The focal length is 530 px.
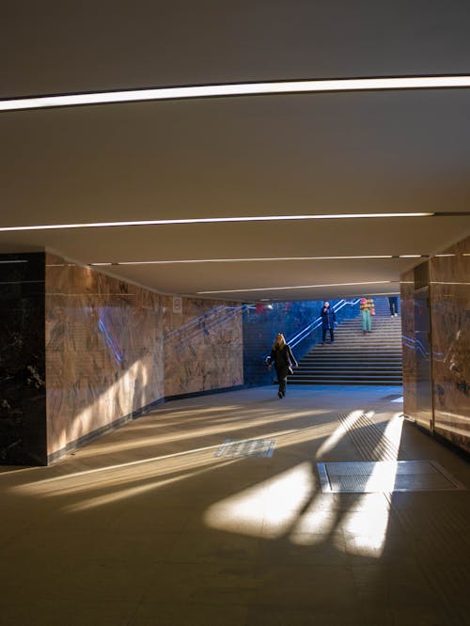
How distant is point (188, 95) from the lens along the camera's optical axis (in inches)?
111

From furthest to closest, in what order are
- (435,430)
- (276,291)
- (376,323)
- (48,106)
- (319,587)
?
(376,323)
(276,291)
(435,430)
(319,587)
(48,106)

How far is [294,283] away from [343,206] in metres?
7.49

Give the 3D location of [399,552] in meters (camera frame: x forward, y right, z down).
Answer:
(4.16, 1.29, 1.87)

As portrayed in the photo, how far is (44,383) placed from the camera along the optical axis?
7352mm

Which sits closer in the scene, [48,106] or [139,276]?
[48,106]

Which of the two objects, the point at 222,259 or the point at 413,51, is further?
the point at 222,259

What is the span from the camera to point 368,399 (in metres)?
14.2

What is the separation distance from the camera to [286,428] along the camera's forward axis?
32.4 feet

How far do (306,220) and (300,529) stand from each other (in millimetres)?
3104

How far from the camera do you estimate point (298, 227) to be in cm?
618

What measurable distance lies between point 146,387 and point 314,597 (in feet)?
31.5

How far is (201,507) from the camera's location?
538cm

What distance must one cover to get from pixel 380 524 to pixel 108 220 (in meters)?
3.99

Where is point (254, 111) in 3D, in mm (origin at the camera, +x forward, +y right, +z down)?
(3020, 109, -1142)

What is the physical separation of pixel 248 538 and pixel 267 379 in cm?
1445

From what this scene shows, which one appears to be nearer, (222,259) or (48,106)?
(48,106)

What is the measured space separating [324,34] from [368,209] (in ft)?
10.6

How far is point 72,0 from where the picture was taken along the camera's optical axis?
202cm

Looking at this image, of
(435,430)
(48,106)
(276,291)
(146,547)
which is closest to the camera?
(48,106)

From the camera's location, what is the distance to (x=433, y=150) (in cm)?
371

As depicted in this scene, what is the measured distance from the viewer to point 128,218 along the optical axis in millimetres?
5535

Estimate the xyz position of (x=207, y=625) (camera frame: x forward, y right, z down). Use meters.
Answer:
(3.17, -0.16, 1.86)
